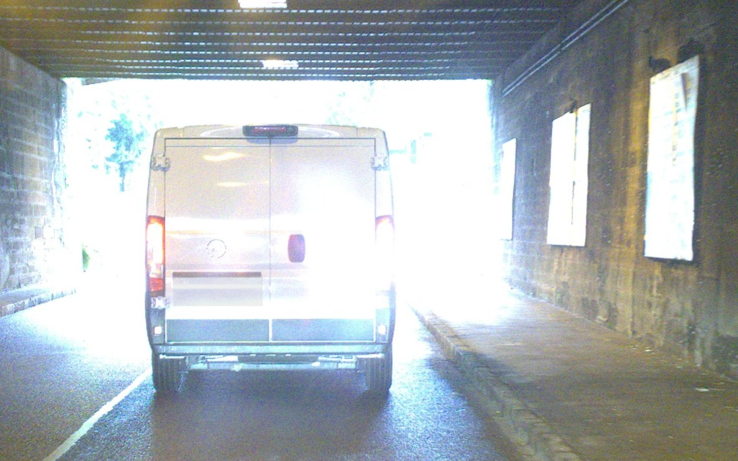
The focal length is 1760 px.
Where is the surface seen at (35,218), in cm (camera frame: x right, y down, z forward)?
(-581, -21, 3052)

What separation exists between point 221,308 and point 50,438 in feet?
7.48

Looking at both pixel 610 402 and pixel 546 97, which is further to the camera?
pixel 546 97

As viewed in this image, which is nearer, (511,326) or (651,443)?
(651,443)

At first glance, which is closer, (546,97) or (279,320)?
(279,320)

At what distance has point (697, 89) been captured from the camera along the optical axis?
52.8ft

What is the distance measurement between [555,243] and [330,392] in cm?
1314

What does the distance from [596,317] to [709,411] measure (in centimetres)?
992

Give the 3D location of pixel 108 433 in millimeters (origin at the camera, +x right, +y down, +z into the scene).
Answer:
(-1772, 1372, 11944)

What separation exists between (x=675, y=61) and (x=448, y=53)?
16005 millimetres

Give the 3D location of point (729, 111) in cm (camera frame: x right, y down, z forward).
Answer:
(304, -100, 1486)

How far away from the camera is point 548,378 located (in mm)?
14209

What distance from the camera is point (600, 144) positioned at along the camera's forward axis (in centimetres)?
2255

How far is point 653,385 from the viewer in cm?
1359

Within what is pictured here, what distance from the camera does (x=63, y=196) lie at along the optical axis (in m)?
33.8

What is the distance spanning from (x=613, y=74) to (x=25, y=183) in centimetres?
1193

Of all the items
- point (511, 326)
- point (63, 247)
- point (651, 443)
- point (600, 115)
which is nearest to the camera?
point (651, 443)

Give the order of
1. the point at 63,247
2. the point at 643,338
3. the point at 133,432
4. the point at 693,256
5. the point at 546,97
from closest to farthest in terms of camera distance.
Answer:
the point at 133,432 < the point at 693,256 < the point at 643,338 < the point at 546,97 < the point at 63,247

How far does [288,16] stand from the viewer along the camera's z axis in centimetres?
2678

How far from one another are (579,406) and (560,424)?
98 cm

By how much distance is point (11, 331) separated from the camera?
2147cm

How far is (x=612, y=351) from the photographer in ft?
55.4

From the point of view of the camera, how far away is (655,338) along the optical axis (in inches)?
710
